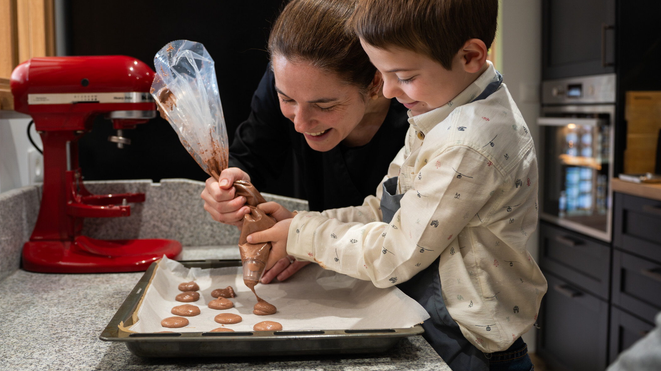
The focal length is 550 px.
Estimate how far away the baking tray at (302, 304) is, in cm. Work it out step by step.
Opposite edges: (114, 315), (426, 315)
True size ≈ 36.3 cm
Size in the image = 426 − 114 = 312 px
Depth = focal length × true size ÷ size in the image = 550 × 36.3 ÷ 312 = 64.0 cm
